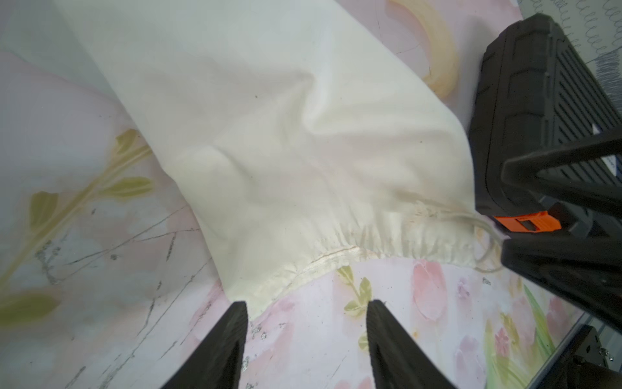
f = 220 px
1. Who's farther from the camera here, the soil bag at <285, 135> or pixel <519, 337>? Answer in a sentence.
That's pixel <519, 337>.
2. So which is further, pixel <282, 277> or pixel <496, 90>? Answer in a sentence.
My answer is pixel <496, 90>.
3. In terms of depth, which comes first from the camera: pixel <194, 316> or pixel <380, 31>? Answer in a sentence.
Pixel <194, 316> is in front.
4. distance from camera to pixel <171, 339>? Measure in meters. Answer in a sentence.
It's about 0.146m away.
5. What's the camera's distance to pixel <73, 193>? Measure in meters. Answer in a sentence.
It's about 0.138m away.
